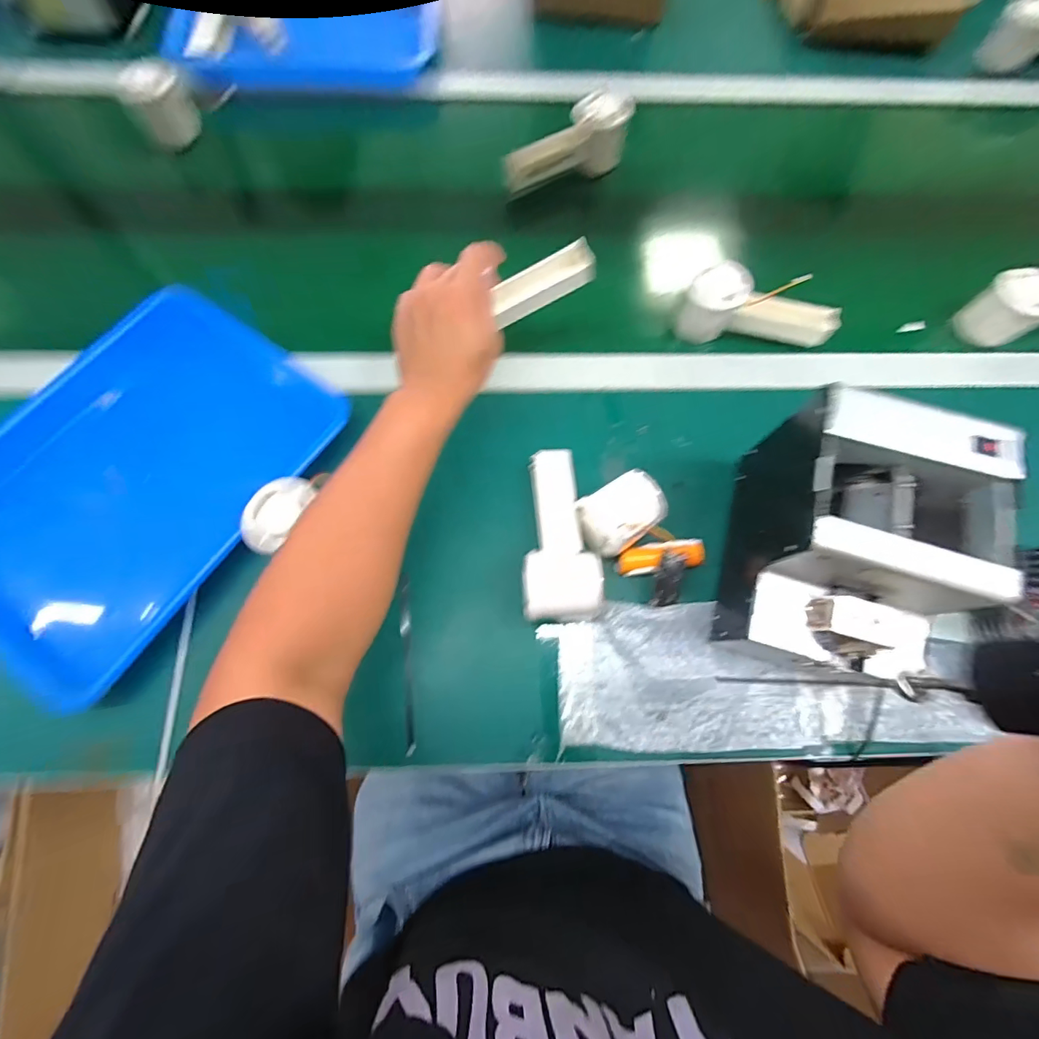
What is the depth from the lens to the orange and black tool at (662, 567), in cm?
42.6
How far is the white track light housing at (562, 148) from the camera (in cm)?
55.2
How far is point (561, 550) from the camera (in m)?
0.400
